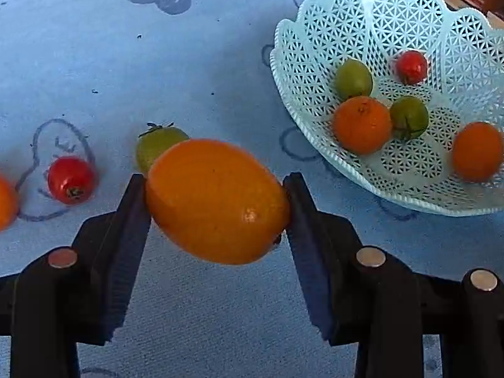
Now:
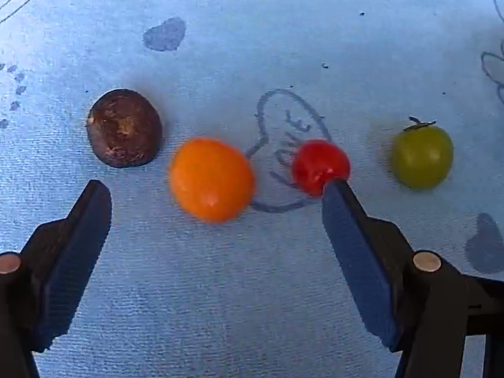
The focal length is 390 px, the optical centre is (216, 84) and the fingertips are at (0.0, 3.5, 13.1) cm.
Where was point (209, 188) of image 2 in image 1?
out of view
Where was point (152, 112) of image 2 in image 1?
out of view
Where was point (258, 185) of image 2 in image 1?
[28, 201]
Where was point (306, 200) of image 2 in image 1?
[65, 208]
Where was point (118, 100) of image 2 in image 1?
out of view
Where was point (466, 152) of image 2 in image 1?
[225, 143]
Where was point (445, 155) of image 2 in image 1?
[177, 151]
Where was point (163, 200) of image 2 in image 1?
out of view
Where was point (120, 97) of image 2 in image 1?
out of view
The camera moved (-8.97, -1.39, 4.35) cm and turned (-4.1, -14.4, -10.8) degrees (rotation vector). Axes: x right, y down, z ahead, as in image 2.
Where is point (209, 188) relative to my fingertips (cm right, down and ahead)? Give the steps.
In image 1: out of view, so can't triangulate
Depth ≈ 16.7 cm
Right of the camera = (x - centre x) · depth / focal length = (209 - 216) · 16.7 / 390 = -0.3 cm
Down from the camera = (y - centre y) · depth / focal length = (188 - 84) · 16.7 / 390 = 4.5 cm
From the fingertips = (right, down, depth) - fingertips = (-0.3, 4.5, 16.7) - (0.0, 3.5, 13.1) = (-0.3, 1.0, 3.6) cm
If I closed now, would that point be between the fingertips? no
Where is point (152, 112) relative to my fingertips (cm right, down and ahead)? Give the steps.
In image 1: out of view, so can't triangulate
Depth ≈ 20.4 cm
Right of the camera = (x - centre x) · depth / focal length = (152 - 216) · 20.4 / 390 = -3.3 cm
Down from the camera = (y - centre y) · depth / focal length = (112 - 84) · 20.4 / 390 = 1.5 cm
From the fingertips = (right, down, depth) - fingertips = (-3.3, 1.5, 20.4) - (0.0, 3.5, 13.1) = (-3.3, -2.0, 7.3) cm
If I closed now, would that point be between the fingertips? no
